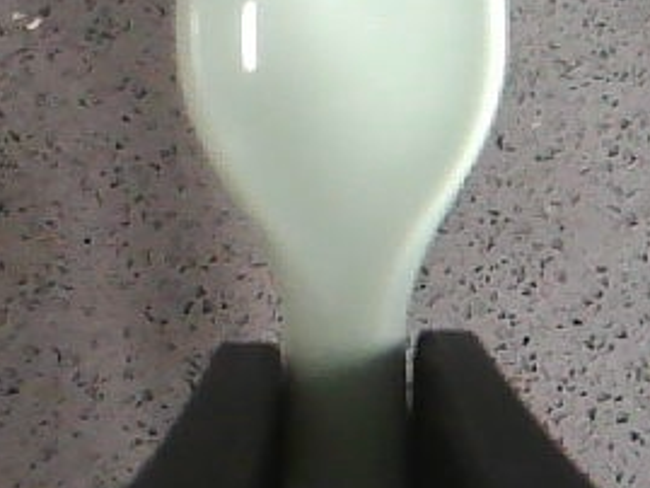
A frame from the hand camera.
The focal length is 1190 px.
I want to know how far point (x=288, y=385) is from the camera. -> 114 mm.
Report the depth value at the mint-green plastic spoon at pixel (x=346, y=22). -> 119 mm.
Distance, the mint-green plastic spoon at pixel (x=346, y=22) to point (x=527, y=286)? -> 156 mm.
In terms of depth, which comes first from the camera: point (x=527, y=286) or point (x=274, y=271)? -> Point (x=274, y=271).
How far into the scene is point (x=588, y=411), counting from the camera? -> 260 mm.
Looking at this photo, what's the depth of point (x=610, y=102)? -> 273 mm.
